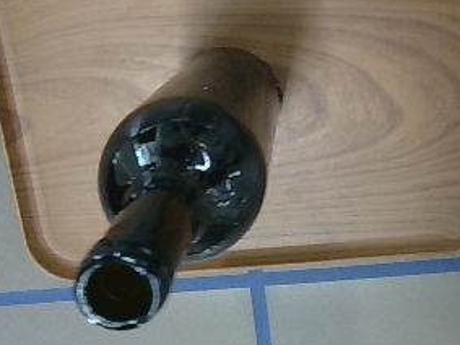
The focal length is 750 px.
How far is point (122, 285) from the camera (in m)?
0.23
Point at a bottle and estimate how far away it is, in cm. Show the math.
Position in the image: (184, 161)
Endpoints: (99, 173), (258, 206)
Size in the image = sqrt((258 - 99)^2 + (206 - 173)^2) = 162 px
Actual size: about 6.8 cm
Distance from the camera = focal length * actual size / size in the image = 750 * 6.8 / 162 = 31.5 cm
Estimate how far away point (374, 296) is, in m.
0.51
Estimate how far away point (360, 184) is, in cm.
48.6
